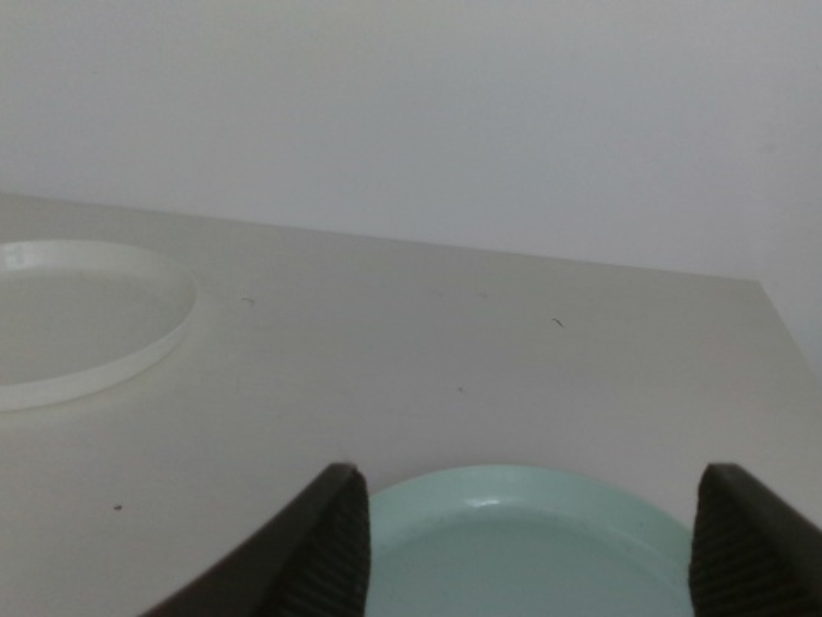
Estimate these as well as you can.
my fingertips and the white bowl located at (52, 326), less than 7.2 inches apart?
Nope.
If I want the jaws centered on the green bowl located at (531, 549) vertically in the wrist view, how far up or down do I go? (Unit: inches)
5.8 inches down relative to the gripper axis.
Along the direction of approach, how far does the green bowl located at (531, 549) lie ahead of the tips? (Unit: inches)
I'd say 7.2 inches.
